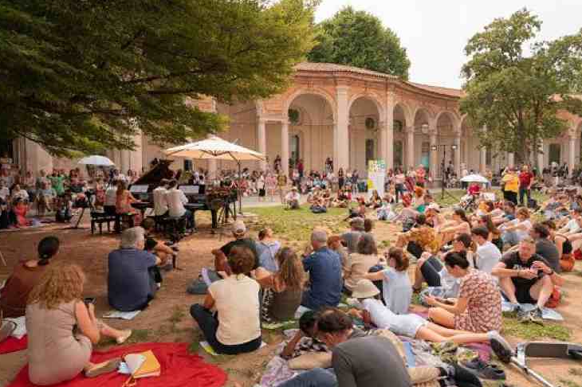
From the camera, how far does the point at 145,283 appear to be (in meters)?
5.30

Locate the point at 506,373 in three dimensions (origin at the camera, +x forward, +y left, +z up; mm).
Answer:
(3823, -1932, -1611)

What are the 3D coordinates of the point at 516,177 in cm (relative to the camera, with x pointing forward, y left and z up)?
(1400, -738, 53)

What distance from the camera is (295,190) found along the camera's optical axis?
17.3m

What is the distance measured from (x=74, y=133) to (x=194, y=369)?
25.3ft

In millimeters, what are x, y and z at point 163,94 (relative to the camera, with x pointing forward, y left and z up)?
(7950, 2372, 1851)

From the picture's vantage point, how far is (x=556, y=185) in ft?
95.0

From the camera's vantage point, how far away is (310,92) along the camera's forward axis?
81.8 feet

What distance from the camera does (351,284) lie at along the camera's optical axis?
5.75 metres

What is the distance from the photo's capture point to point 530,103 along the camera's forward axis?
88.2 feet

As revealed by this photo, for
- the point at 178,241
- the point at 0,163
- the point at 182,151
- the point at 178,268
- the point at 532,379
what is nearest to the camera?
the point at 532,379

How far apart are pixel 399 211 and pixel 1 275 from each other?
1245 centimetres

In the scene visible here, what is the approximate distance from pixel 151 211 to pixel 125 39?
24.3 feet

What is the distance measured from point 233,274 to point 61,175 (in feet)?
48.6

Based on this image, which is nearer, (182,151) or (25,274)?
(25,274)

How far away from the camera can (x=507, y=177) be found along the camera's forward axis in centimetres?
1408

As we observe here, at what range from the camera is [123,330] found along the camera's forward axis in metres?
4.61

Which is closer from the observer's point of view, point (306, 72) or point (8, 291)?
point (8, 291)

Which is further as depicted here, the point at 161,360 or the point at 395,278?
the point at 395,278

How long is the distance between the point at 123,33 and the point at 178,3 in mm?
940

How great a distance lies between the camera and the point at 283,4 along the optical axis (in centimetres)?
780

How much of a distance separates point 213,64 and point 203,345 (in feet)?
15.6

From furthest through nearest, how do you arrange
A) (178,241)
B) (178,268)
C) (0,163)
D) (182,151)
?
(0,163)
(182,151)
(178,241)
(178,268)
